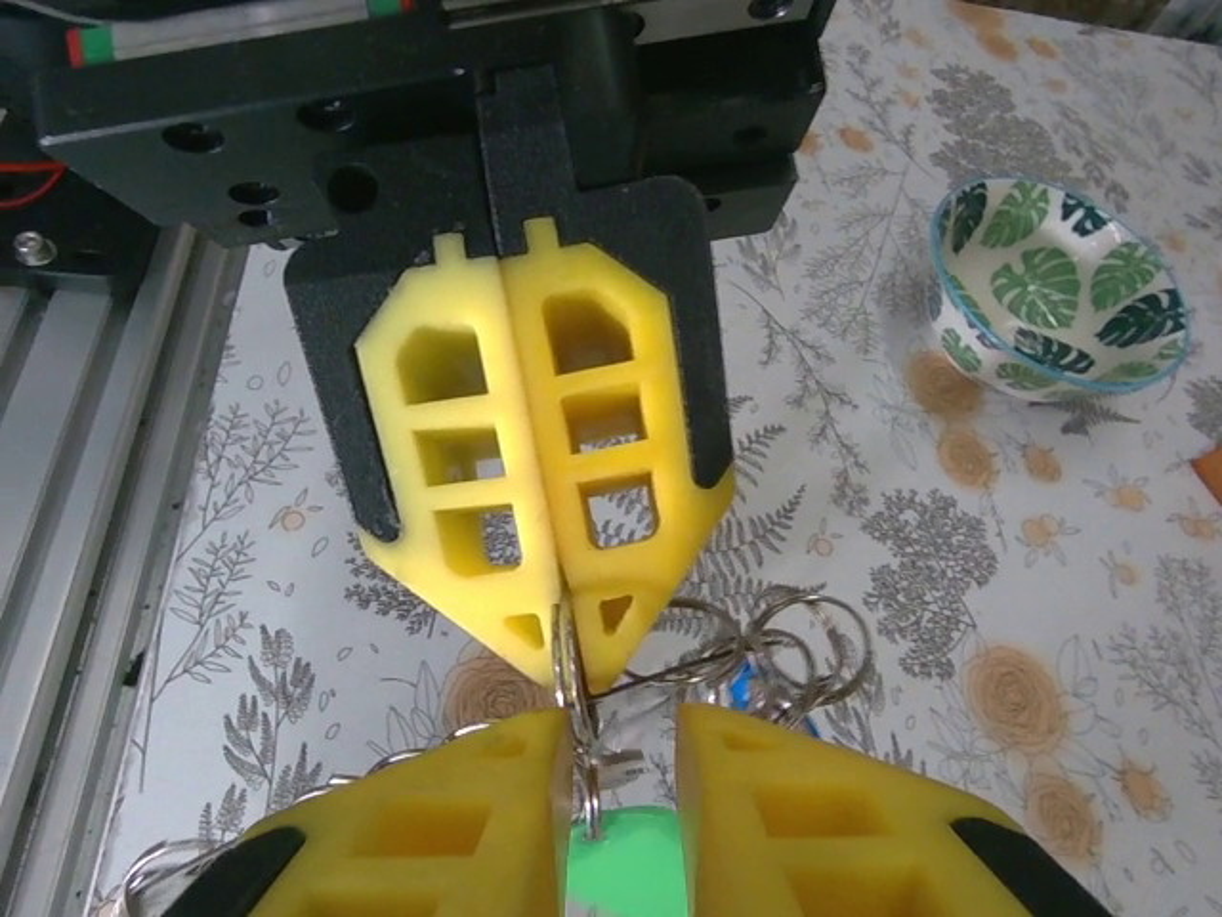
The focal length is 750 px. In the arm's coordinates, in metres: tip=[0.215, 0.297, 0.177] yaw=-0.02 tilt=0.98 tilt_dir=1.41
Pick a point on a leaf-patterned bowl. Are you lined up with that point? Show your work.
Leaf-patterned bowl: pixel (1049, 287)
Going straight down, the gripper lands at: (514, 832)
Offset right in the picture ≈ 0.253 m
Offset up in the picture ≈ 0.245 m
Picture right, in the arm's axes = (cos(yaw), sin(yaw)) = (cos(-0.02), sin(-0.02)) = (1.000, -0.020)
Picture up, in the arm's axes = (-sin(yaw), cos(yaw)) = (0.020, 1.000)
Move = offset right × picture right + offset up × picture up = 0.253 × (1.000, -0.020) + 0.245 × (0.020, 1.000) = (0.258, 0.240) m
New position = tip + move = (0.215, 0.297) + (0.258, 0.240) = (0.473, 0.537) m
Distance to move = √(0.258² + 0.240²) = 0.352 m
Lined up (within 0.02 m)? 0.352 ≥ 0.02, so no
